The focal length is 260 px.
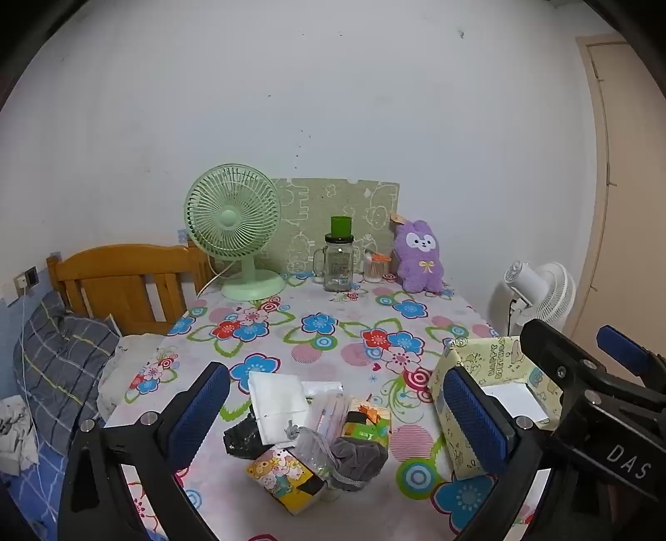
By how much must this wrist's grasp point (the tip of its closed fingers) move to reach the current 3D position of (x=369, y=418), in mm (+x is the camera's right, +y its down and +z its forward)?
(40, 116, 145)

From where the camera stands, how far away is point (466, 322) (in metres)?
0.53

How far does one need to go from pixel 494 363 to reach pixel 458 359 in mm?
98

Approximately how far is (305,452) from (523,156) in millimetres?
1070

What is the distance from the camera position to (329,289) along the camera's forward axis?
661 mm

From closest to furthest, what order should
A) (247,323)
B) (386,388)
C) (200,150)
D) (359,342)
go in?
(386,388) < (359,342) < (247,323) < (200,150)

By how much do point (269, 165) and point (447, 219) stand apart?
0.57 metres

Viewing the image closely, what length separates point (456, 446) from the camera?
222 millimetres

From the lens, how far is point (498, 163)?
0.67 metres

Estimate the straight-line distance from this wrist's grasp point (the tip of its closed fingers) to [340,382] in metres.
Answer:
0.23

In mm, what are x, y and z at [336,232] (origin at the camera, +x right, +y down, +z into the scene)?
(1, -144, 612)

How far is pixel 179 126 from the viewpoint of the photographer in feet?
1.80

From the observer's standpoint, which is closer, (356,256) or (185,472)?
(185,472)

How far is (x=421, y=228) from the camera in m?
0.71

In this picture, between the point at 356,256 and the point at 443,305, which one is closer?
the point at 443,305

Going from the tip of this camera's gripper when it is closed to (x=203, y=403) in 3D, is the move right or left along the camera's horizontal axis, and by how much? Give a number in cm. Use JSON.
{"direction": "left", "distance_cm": 5.1}

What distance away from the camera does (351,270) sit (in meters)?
0.65

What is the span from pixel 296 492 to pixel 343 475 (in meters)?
0.05

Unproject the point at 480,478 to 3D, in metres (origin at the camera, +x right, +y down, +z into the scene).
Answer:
(0.167, 0.217, 0.201)

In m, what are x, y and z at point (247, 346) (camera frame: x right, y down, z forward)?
(-0.161, 0.099, 0.438)

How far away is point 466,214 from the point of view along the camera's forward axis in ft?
2.44

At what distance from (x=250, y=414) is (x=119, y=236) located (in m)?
0.85

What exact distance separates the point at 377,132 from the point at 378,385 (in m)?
0.65

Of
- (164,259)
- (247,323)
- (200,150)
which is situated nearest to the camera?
(247,323)

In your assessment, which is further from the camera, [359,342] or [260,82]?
[260,82]

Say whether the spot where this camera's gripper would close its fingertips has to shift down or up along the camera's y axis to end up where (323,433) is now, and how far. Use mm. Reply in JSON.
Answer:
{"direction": "down", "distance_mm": 115}

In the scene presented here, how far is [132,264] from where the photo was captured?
2.206 feet
